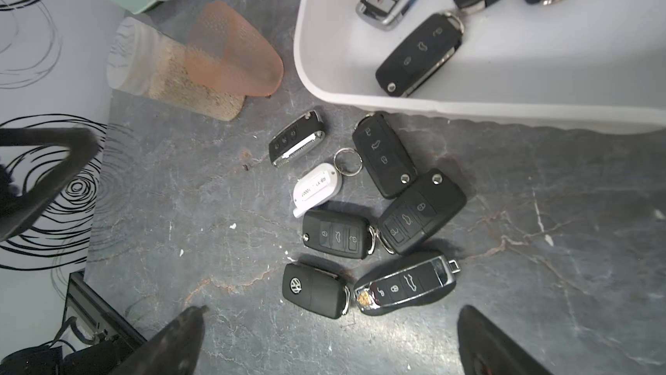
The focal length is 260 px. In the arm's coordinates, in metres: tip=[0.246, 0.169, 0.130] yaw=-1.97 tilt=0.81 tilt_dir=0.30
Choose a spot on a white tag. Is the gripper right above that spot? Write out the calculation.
White tag: pixel (316, 185)
Where the gripper would land: (417, 258)
Error right in the picture ≈ -0.091 m
Error up in the picture ≈ 0.048 m
Picture right, in the arm's axes = (cos(yaw), sin(yaw)) = (cos(-1.97), sin(-1.97)) = (-0.389, -0.921)
Picture up, in the arm's axes = (-sin(yaw), cos(yaw)) = (0.921, -0.389)
Move = error right × picture right + error up × picture up = -0.091 × (-0.389, -0.921) + 0.048 × (0.921, -0.389) = (0.080, 0.065) m
New position = tip + move = (0.246, 0.169) + (0.080, 0.065) = (0.326, 0.234) m
Length of the move = √(0.080² + 0.065²) = 0.103 m
Lined up (within 0.02 m)? 0.103 ≥ 0.02, so no
